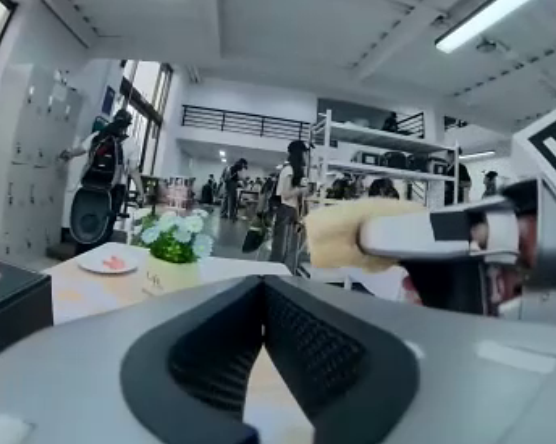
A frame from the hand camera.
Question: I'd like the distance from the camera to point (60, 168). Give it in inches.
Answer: 78 in

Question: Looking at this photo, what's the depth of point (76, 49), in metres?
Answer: 2.00 m

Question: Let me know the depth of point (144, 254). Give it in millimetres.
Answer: 691 mm

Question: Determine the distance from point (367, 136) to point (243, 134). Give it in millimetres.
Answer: 2143 mm

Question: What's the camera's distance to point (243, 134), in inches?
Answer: 152 in

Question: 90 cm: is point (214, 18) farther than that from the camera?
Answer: yep

